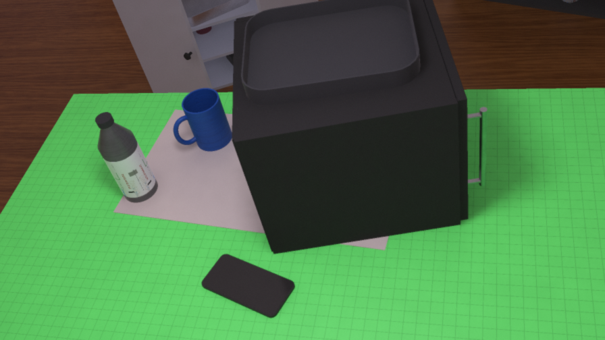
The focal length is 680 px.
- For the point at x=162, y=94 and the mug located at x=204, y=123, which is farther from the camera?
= point at x=162, y=94
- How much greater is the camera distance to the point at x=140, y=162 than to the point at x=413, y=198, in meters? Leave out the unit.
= 0.18
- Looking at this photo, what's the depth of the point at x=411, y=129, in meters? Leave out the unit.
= 0.98
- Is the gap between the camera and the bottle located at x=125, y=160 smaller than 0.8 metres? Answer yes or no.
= No
